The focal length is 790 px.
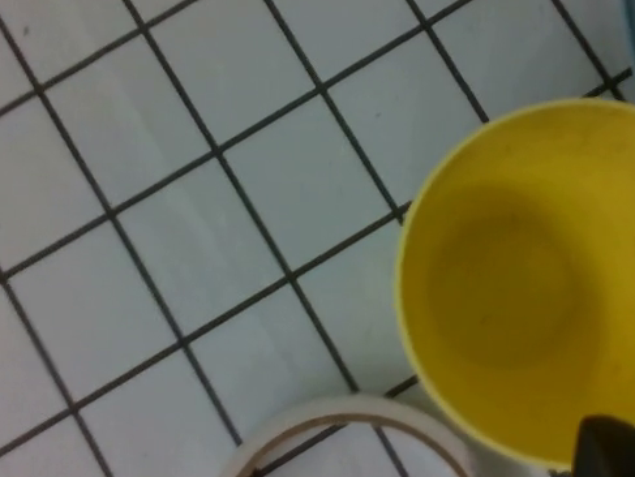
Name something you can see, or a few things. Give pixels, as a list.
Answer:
- cup (556,273)

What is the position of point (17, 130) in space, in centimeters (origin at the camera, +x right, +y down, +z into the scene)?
(-10.4, -3.7, 27.5)

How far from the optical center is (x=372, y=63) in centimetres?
26.6

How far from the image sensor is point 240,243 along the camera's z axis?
0.266 m

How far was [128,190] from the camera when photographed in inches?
10.59

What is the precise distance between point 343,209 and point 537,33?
0.084 meters

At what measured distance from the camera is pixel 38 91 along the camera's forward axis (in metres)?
0.275

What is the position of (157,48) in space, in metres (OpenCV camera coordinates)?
(-0.054, -0.065, 0.270)

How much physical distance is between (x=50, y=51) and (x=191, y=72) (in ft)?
0.159

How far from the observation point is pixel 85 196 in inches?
10.73

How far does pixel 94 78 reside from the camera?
0.269 metres

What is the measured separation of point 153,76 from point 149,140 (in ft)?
0.075

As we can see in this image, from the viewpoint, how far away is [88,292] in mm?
263

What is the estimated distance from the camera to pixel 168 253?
0.261m

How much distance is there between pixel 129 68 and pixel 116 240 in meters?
0.059
